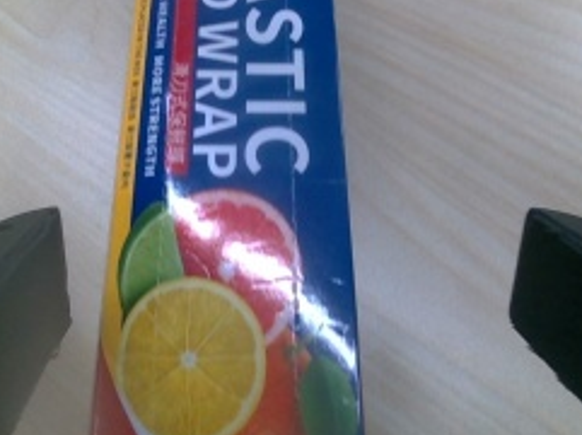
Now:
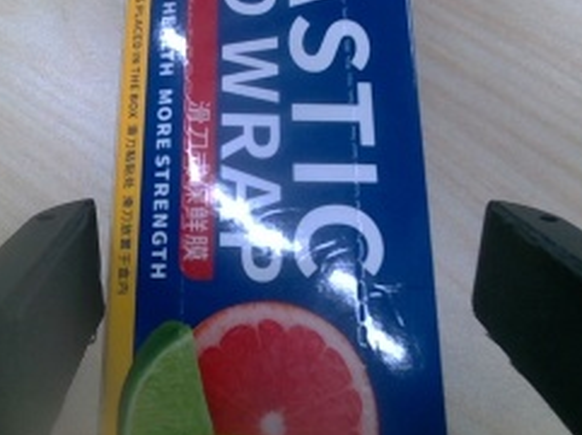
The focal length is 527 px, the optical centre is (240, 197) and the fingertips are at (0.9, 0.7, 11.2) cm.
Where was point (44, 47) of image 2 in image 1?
[76, 61]
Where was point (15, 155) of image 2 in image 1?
[50, 141]
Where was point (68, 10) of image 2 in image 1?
[95, 34]
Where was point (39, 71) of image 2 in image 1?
[72, 79]
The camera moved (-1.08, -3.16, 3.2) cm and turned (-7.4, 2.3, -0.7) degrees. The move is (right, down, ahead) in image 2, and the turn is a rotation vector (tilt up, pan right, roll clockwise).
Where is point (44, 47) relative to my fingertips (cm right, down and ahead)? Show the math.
Match in image 1: (76, 61)
Lens distortion: small
Corrected for the turn = (76, 61) rotated by (7.4, -2.3, 0.7) degrees = (47, -19)
Parallax in y = -19 − 47 = -66 px
Pixels from centre = -19 − 197 = -216 px
Depth = (focal length × move down − pixels from centre × move ahead) / parallax = (527 × (-3.16) − (-216) × 3.2) / (-66) = (-1665.32 − (-691.2)) / (-66) = -974.12 / (-66) = 14.8 cm
Right of the camera = (x − centre x) × depth / focal length = (44 − 240) × 14.8 / 527 = -5.5 cm
Down from the camera = (y − centre y) × depth / focal length = (47 − 197) × 14.8 / 527 = -4.2 cm
From the fingertips = (right, down, depth) − fingertips = (-5.5, -4.2, 14.8) − (0.9, 0.7, 11.2) = (-6.4, -4.9, 3.6) cm
If I closed now, would that point be between the fingertips? no
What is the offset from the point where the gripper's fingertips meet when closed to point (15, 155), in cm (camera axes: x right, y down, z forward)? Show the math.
Match in image 1: (50, 141)
Lens distortion: small
Corrected for the turn = (50, 141) rotated by (7.4, -2.3, 0.7) degrees = (22, 67)
Parallax in y = 67 − 155 = -88 px
Pixels from centre = 67 − 197 = -130 px
Depth = (focal length × move down − pixels from centre × move ahead) / parallax = (527 × (-3.16) − (-130) × 3.2) / (-88) = (-1665.32 − (-416)) / (-88) = -1249.32 / (-88) = 14.2 cm
Right of the camera = (x − centre x) × depth / focal length = (15 − 240) × 14.2 / 527 = -6.1 cm
Down from the camera = (y − centre y) × depth / focal length = (155 − 197) × 14.2 / 527 = -1.1 cm
From the fingertips = (right, down, depth) − fingertips = (-6.1, -1.1, 14.2) − (0.9, 0.7, 11.2) = (-7.0, -1.8, 3.0) cm
If I closed now, would that point be between the fingertips? no
